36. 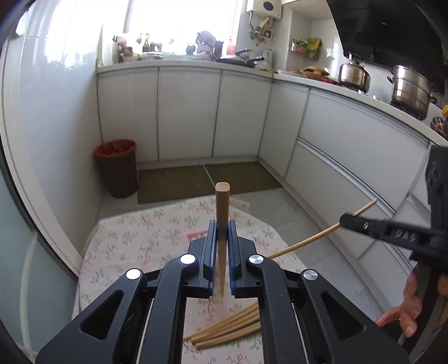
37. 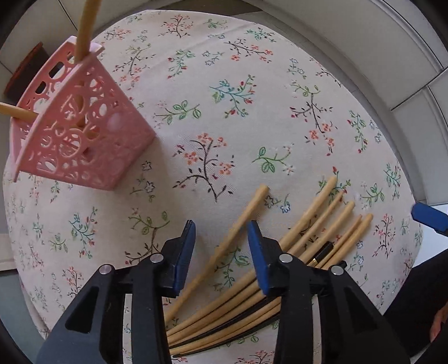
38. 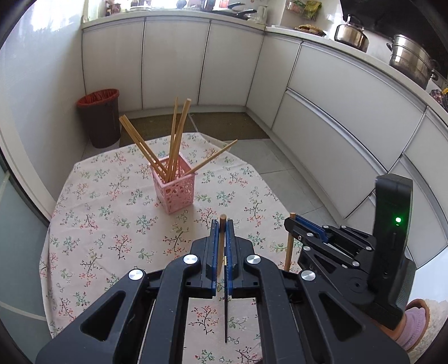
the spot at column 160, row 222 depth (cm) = 35.9
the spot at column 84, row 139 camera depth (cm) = 80.7
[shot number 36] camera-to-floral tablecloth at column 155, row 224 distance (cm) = 49.9
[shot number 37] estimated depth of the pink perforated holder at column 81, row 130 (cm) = 6.9
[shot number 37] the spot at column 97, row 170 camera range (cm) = 10.1
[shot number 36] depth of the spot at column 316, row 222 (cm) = 95.3
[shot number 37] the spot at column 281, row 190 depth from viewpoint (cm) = 13.7
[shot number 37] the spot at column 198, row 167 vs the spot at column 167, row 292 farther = spot at column 198, row 167
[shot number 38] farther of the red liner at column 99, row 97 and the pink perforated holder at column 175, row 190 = red liner
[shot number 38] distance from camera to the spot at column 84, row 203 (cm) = 33.9
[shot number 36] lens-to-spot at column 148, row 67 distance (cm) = 80.7
